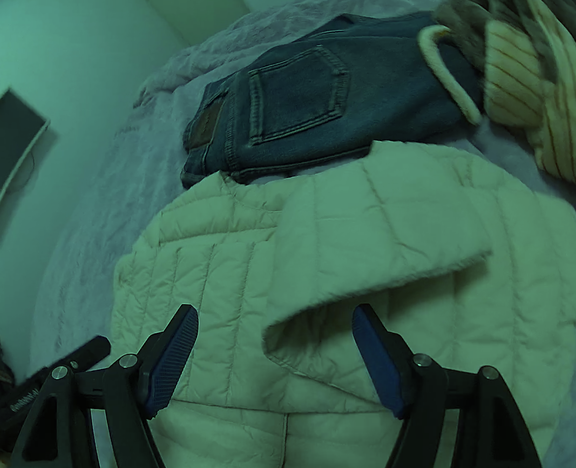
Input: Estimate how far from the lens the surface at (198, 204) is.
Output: About 0.271 m.
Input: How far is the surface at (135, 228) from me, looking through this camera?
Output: Roughly 0.381 m from the viewpoint.
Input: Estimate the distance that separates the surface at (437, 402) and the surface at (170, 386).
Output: I get 0.088 m.
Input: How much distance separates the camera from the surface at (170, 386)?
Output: The surface at (170, 386) sits about 0.074 m away.
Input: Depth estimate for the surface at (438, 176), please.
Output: The surface at (438, 176) sits about 0.155 m away.
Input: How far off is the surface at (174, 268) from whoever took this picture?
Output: About 0.253 m from the camera.
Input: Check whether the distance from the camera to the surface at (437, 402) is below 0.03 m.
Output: No
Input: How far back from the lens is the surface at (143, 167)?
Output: The depth is 0.499 m.
